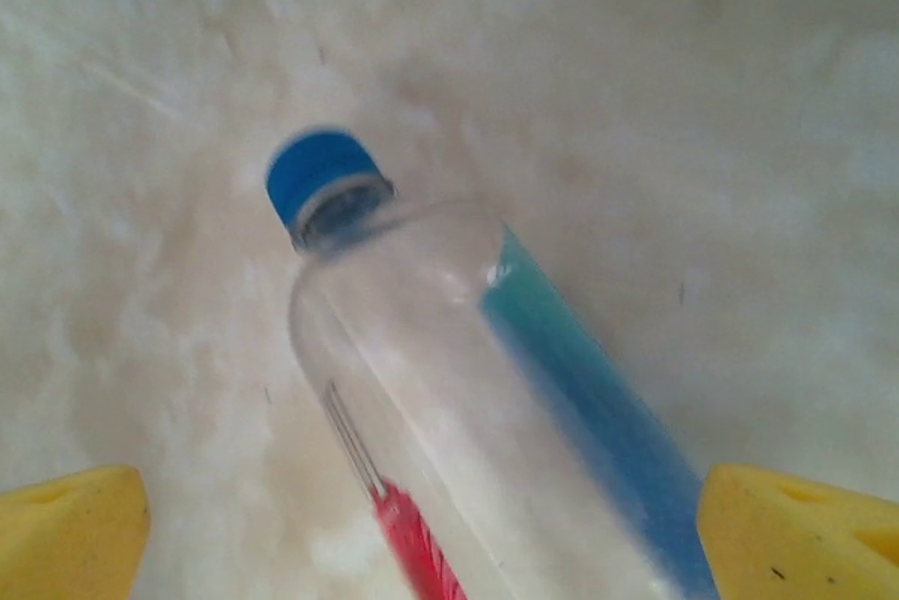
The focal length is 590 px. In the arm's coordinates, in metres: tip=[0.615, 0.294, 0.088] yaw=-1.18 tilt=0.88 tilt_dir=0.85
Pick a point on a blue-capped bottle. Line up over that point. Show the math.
Blue-capped bottle: pixel (450, 401)
Going straight down, the gripper lands at: (545, 480)
Gap right in the image ≈ -0.026 m
Gap up in the image ≈ 0.021 m
Image right, in the arm's axes = (cos(yaw), sin(yaw)) = (cos(-1.18), sin(-1.18)) = (0.381, -0.925)
Image up, in the arm's axes = (-sin(yaw), cos(yaw)) = (0.925, 0.381)
Move = gap right × image right + gap up × image up = -0.026 × (0.381, -0.925) + 0.021 × (0.925, 0.381) = (0.010, 0.032) m
New position = tip + move = (0.615, 0.294) + (0.010, 0.032) = (0.625, 0.326) m
Distance to move = √(0.010² + 0.032²) = 0.034 m
Lined up before the move (within 0.02 m)? 0.034 ≥ 0.02, so no
